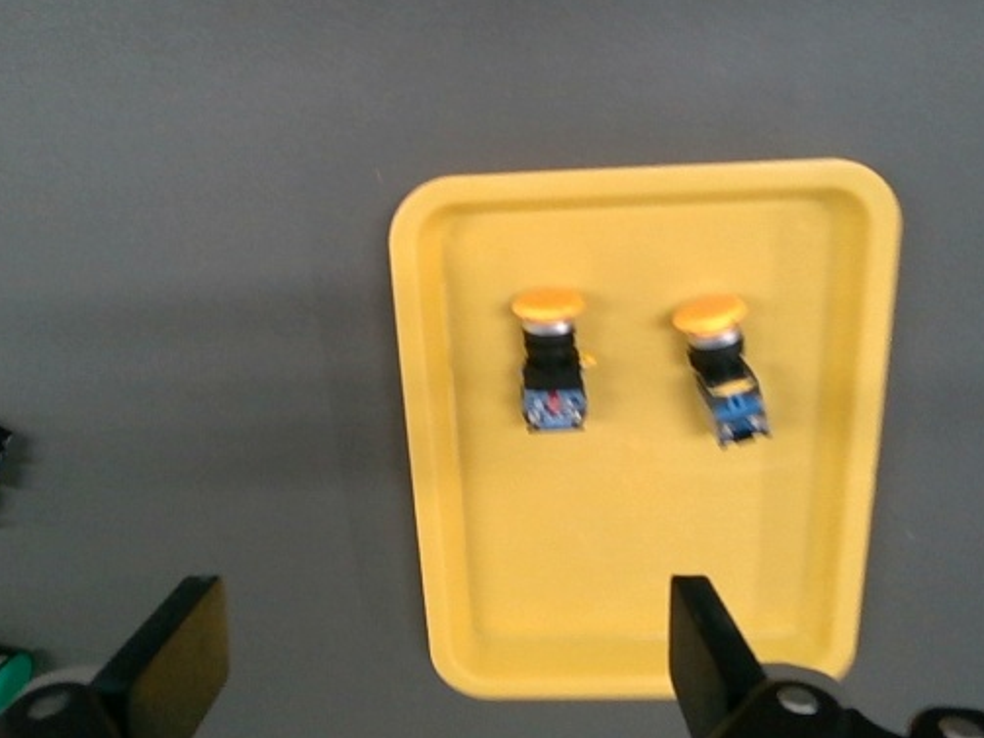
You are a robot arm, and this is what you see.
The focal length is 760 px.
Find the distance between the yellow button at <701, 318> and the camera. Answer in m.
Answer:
~0.406m
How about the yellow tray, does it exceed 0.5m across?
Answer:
no
